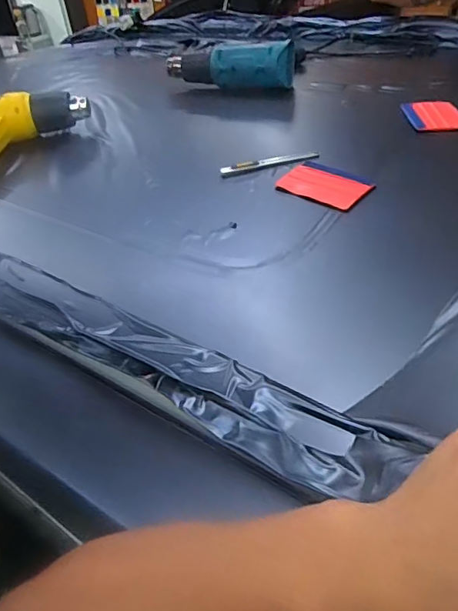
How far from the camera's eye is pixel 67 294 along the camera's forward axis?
1.506ft

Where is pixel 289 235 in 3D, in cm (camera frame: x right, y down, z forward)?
(6.5, -7.8, 54.5)

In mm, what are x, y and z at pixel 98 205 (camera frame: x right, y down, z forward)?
(-169, -131, 637)

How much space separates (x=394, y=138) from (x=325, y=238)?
0.26 m

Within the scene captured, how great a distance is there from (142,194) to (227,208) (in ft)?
0.40

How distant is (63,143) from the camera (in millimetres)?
801

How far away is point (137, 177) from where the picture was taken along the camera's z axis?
0.68 m

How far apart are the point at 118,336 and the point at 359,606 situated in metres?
0.27

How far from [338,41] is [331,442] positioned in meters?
1.15

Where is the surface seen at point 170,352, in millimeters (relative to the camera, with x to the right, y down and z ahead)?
(-47, 37, 404)

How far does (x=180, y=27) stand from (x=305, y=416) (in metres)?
1.48

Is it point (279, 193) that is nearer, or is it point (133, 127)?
point (279, 193)

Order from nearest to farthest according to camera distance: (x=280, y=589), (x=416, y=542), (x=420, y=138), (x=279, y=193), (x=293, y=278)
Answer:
(x=416, y=542) < (x=280, y=589) < (x=293, y=278) < (x=279, y=193) < (x=420, y=138)

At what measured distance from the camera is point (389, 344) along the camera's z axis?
1.715ft

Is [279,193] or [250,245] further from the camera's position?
[279,193]

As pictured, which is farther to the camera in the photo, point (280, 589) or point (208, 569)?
point (208, 569)

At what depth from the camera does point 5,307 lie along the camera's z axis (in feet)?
1.58

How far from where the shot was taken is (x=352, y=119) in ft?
2.56

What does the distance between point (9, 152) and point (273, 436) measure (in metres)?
0.66

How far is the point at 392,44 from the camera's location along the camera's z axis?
3.830 feet

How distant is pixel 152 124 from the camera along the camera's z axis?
0.84m

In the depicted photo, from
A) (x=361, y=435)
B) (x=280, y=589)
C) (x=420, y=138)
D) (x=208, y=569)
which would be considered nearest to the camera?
(x=280, y=589)

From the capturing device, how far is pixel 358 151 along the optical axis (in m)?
0.68
